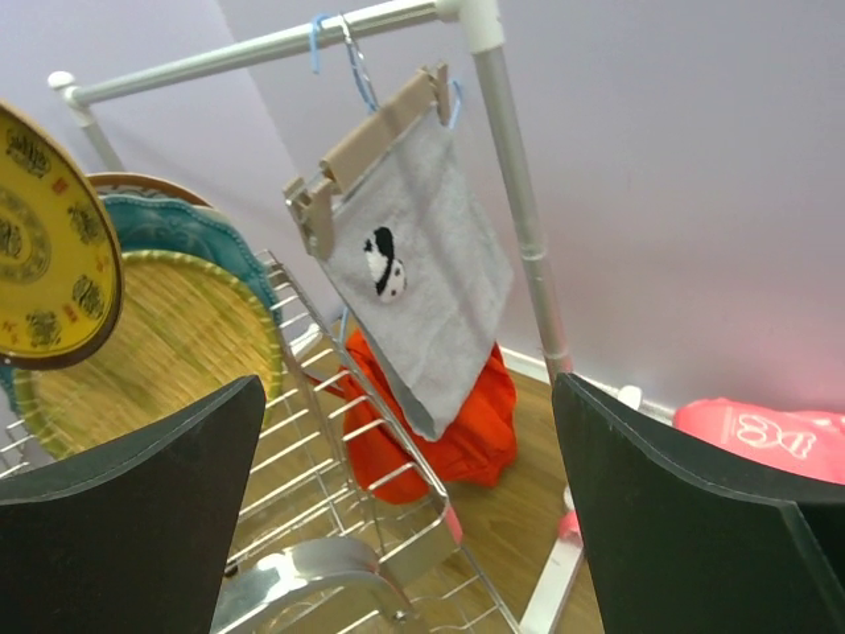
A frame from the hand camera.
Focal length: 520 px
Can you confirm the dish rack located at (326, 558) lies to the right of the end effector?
no
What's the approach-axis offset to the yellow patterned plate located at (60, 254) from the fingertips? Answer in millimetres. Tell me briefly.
It's 123 mm.
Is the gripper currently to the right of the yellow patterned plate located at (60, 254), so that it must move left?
yes
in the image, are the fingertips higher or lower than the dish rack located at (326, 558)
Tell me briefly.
The fingertips are higher in the image.
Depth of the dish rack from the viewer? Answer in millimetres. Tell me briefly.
I'd estimate 207 mm.
